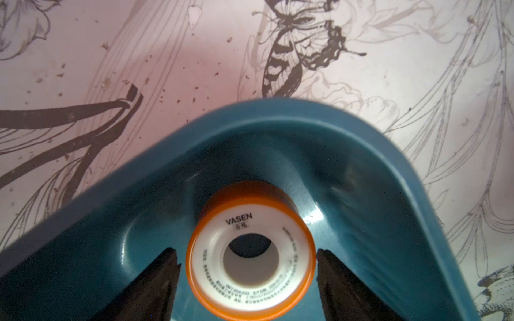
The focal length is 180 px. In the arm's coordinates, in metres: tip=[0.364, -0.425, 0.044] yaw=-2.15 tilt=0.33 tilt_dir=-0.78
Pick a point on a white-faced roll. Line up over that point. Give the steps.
White-faced roll: at (254, 251)
Where the gripper would land: (246, 236)
Error right in the image ≈ 0.005 m
Error up in the image ≈ -0.010 m
Image right, in the arm's axes = (cos(yaw), sin(yaw)) = (cos(-2.15), sin(-2.15)) = (-0.547, -0.837)
Image up, in the arm's axes = (-sin(yaw), cos(yaw)) = (0.837, -0.547)
Move = error right × image right + error up × image up = 0.005 × (-0.547, -0.837) + (-0.010) × (0.837, -0.547) = (-0.011, 0.001) m
New position = tip + move = (0.364, -0.425) + (-0.011, 0.001) = (0.353, -0.424) m
Distance to move = √((-0.011)² + 0.001²) = 0.011 m
Already lined up (within 0.02 m)? 0.011 < 0.02, so yes
